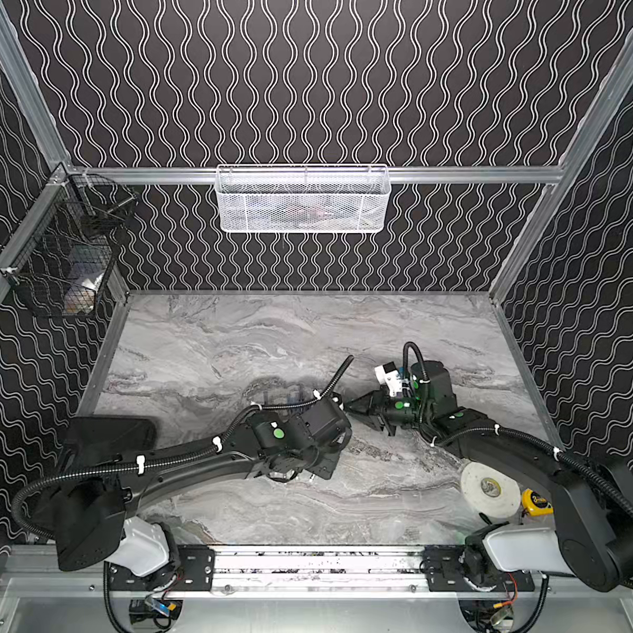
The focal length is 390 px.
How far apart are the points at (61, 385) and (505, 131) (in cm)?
120.0
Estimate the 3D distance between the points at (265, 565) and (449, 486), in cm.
42.7
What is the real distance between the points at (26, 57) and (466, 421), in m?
1.07
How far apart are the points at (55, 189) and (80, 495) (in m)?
0.73
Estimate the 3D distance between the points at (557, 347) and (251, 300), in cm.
83.0
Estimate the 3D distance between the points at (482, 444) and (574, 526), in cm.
16.2
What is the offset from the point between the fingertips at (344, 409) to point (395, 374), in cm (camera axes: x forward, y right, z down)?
-1.2, 10.5, -7.6
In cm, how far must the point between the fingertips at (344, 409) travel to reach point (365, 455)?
15.0
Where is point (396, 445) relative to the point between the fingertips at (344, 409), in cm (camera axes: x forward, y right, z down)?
8.2, 13.4, 10.1
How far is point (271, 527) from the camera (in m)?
0.81
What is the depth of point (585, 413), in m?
0.88
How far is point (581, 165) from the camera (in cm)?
91.4
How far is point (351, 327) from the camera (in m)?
1.15
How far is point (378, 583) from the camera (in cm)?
75.2
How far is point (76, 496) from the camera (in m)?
0.46
